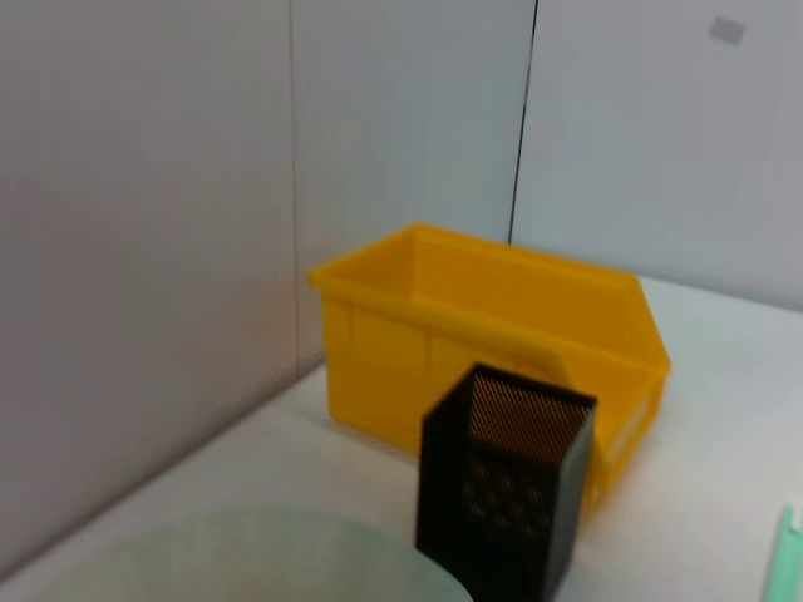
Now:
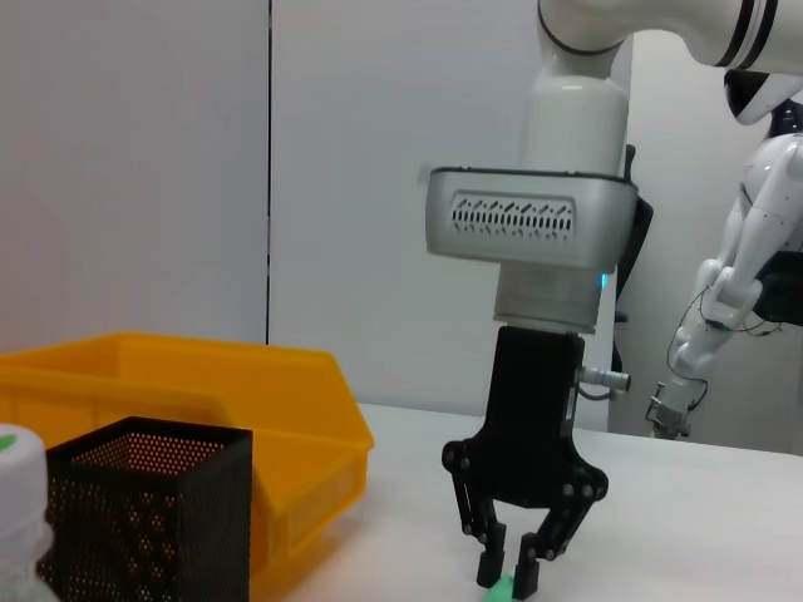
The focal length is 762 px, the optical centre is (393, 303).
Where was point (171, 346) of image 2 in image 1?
[467, 247]
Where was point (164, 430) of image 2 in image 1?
[508, 379]
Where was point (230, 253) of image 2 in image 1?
[492, 113]
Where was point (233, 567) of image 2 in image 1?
[574, 514]
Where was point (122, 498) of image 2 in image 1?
[503, 471]
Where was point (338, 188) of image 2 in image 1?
[613, 40]
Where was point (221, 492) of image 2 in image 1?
[578, 461]
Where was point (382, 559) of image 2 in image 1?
[675, 483]
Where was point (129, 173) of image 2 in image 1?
[416, 46]
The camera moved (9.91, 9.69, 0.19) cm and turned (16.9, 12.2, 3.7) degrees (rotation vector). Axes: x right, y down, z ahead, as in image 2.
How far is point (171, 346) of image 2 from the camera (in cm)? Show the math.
In image 1: (467, 247)
Lens distortion: small
Without the rotation = (467, 247) rotated by (-16.9, -12.2, -3.7) degrees = (306, 476)
Shift in x = 306 − 171 = 135 px
Pixels from centre = 306 − 393 = -87 px
Depth = (focal length × move right − pixels from centre × move ahead) / shift = (762 × 9.91 − (-87) × 0.19) / 135 = (7551.42 − (-16.53)) / 135 = 7567.95 / 135 = 56.1 cm
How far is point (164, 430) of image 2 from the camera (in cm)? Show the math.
In image 1: (508, 379)
Lens distortion: small
Without the rotation = (508, 379) rotated by (-16.9, -12.2, -3.7) degrees = (359, 616)
Shift in x = 359 − 164 = 195 px
Pixels from centre = 359 − 393 = -34 px
Depth = (focal length × move right − pixels from centre × move ahead) / shift = (762 × 9.91 − (-34) × 0.19) / 195 = (7551.42 − (-6.46)) / 195 = 7557.88 / 195 = 38.8 cm
